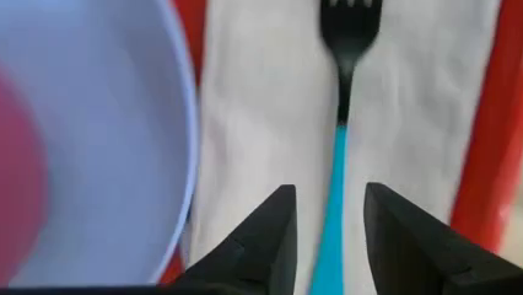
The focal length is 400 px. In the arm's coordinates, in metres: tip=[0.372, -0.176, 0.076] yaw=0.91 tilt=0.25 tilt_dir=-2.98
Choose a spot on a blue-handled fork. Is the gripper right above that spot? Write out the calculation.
Blue-handled fork: pixel (335, 187)
Going straight down, the gripper lands at: (346, 142)
Offset right in the image ≈ -0.005 m
Offset up in the image ≈ -0.021 m
Image right, in the arm's axes = (cos(yaw), sin(yaw)) = (cos(0.91), sin(0.91)) = (0.614, 0.790)
Image up, in the arm's axes = (-sin(yaw), cos(yaw)) = (-0.790, 0.614)
Move = offset right × image right + offset up × image up = -0.005 × (0.614, 0.790) + (-0.021) × (-0.790, 0.614) = (0.014, -0.017) m
Target = tip + move = (0.372, -0.176) + (0.014, -0.017) = (0.386, -0.193) m
Length of the move = √(0.014² + (-0.017)²) = 0.022 m
Lined up (within 0.02 m)? 0.022 ≥ 0.02, so no
